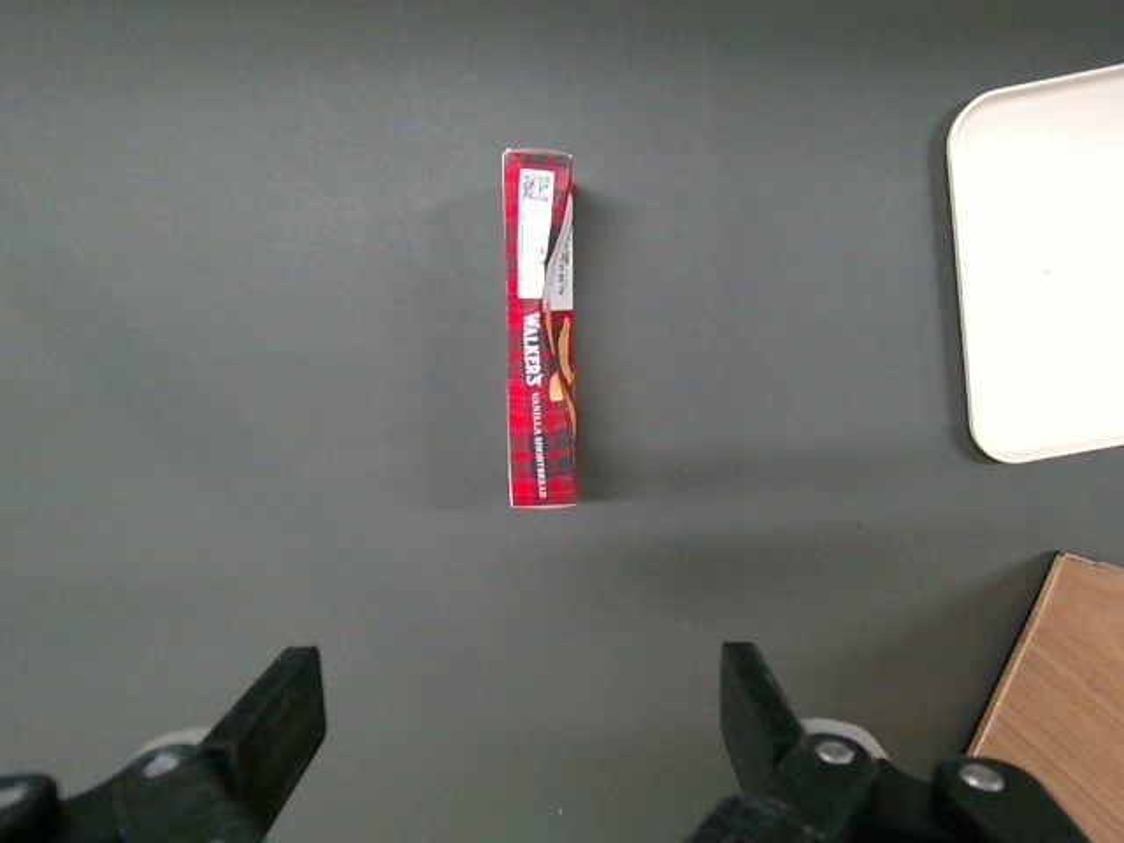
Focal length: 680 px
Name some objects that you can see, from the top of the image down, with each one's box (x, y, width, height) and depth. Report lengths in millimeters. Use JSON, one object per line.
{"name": "white tray", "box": [948, 65, 176, 397], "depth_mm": 479}
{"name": "red shortbread box", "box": [502, 149, 76, 359], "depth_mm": 389}

